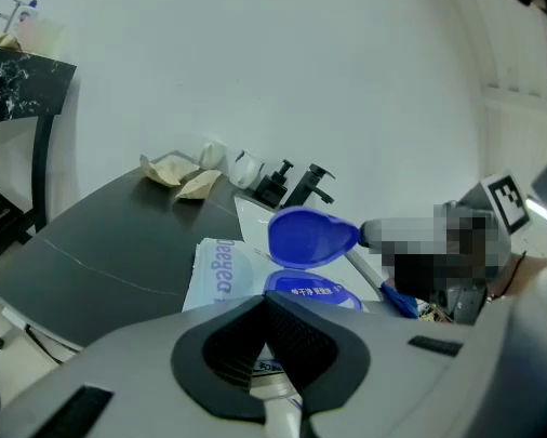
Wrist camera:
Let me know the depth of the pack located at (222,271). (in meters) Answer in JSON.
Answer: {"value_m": 0.111}
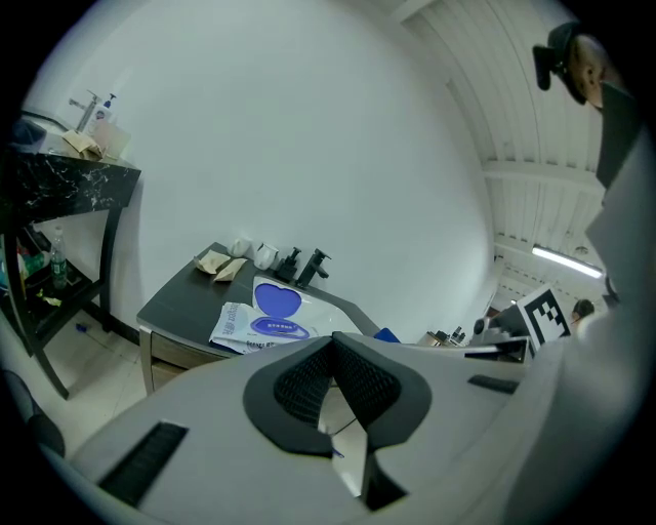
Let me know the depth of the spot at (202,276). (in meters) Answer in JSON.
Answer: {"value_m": 0.295}
